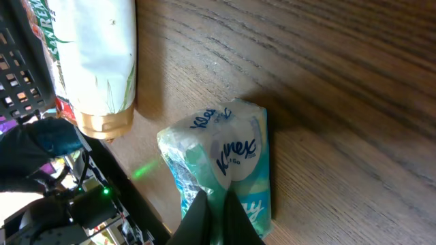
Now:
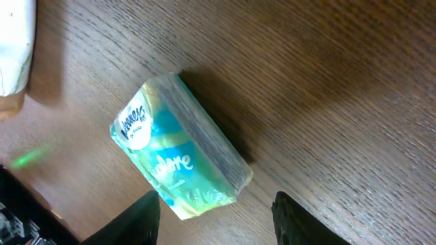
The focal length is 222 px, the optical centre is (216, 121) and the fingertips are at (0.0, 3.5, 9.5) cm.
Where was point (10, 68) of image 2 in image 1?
[117, 83]
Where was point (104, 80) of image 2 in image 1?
[207, 82]
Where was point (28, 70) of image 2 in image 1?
[134, 83]
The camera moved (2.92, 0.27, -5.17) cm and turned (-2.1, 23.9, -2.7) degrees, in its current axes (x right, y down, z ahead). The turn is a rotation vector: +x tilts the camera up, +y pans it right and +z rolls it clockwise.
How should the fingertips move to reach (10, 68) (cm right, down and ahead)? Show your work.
Match in image 1: (117, 83)
Lens distortion: small
With the camera's turn undone = (117, 83) rotated by (2.1, -23.9, 2.7) degrees = (-29, 50)
Parallax in x = -29 - 10 = -39 px
Pixels from centre = -29 - 216 = -245 px
Depth = (focal length * move right - pixels from centre * move ahead) / parallax = (222 * 2.92 - (-245) * (-5.17)) / (-39) = (648.24 - 1266.65) / (-39) = -618.41 / (-39) = 15.9 cm
Right of the camera ≈ -14.9 cm
Down from the camera ≈ -3.9 cm
Offset = (right, down, depth) - fingertips = (-14.9, -3.9, 15.9) - (0.0, 3.5, 9.5) = (-14.9, -7.4, 6.4) cm
Would closing now pinch that exact spot? no
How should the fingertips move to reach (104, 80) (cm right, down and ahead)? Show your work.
Match in image 1: (207, 82)
Lens distortion: small
With the camera's turn undone = (207, 82) rotated by (2.1, -23.9, 2.7) degrees = (109, 66)
Parallax in y = 66 - 80 = -14 px
Pixels from centre = 66 - 121 = -55 px
Depth = (focal length * move down - pixels from centre * move ahead) / parallax = (222 * 0.27 - (-55) * (-5.17)) / (-14) = (59.94 - 284.35) / (-14) = -224.41 / (-14) = 16.0 cm
Right of the camera = (x - centre x) * depth / focal length = (104 - 216) * 16.0 / 222 = -8.1 cm
Down from the camera = (y - centre y) * depth / focal length = (80 - 121) * 16.0 / 222 = -3.0 cm
Offset = (right, down, depth) - fingertips = (-8.1, -3.0, 16.0) - (0.0, 3.5, 9.5) = (-8.1, -6.5, 6.5) cm
Would closing now pinch that exact spot? no
